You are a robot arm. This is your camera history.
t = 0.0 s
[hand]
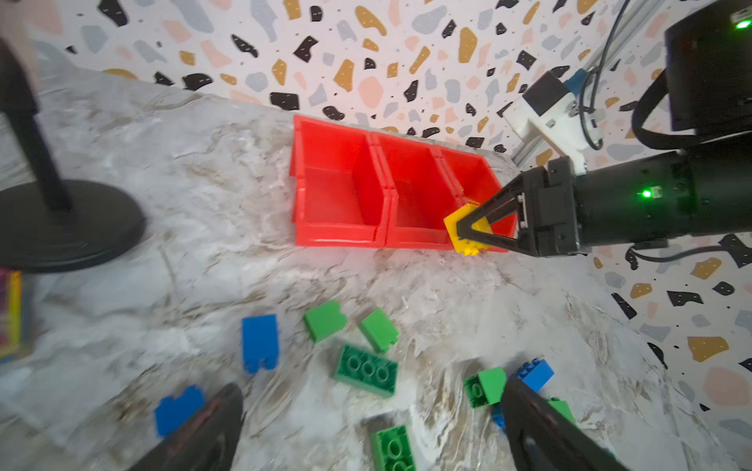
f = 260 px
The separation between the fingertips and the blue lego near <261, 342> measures 18 centimeters.
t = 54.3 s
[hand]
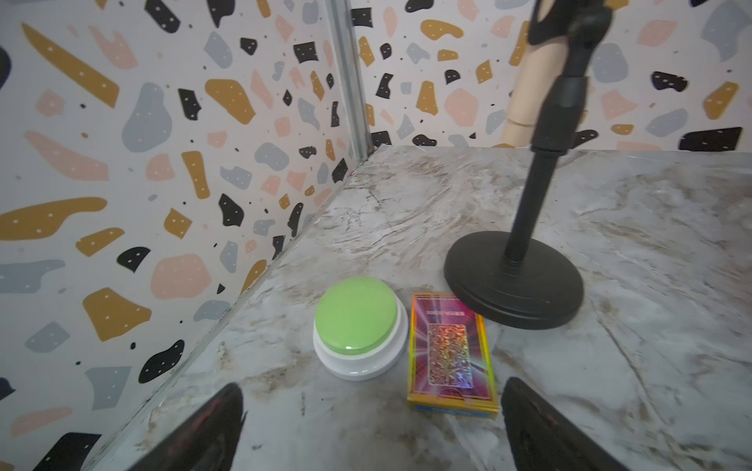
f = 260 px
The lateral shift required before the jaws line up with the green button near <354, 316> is 1 centimeter left.
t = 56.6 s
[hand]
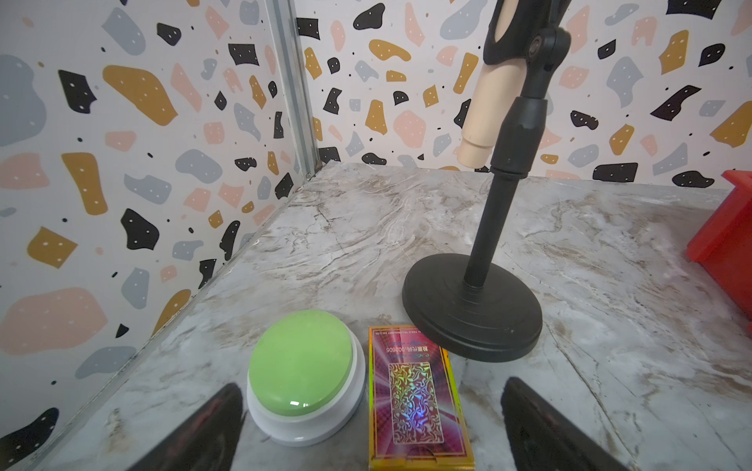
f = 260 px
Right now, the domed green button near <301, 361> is 10 centimeters from the gripper tips.
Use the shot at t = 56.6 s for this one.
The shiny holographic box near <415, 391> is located 9 centimeters from the end effector's fingertips.
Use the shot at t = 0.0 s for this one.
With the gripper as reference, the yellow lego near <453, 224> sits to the right.
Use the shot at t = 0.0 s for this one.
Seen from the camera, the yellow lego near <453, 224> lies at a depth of 28 centimeters.
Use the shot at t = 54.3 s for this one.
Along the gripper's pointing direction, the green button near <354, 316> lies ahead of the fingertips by 11 centimeters.
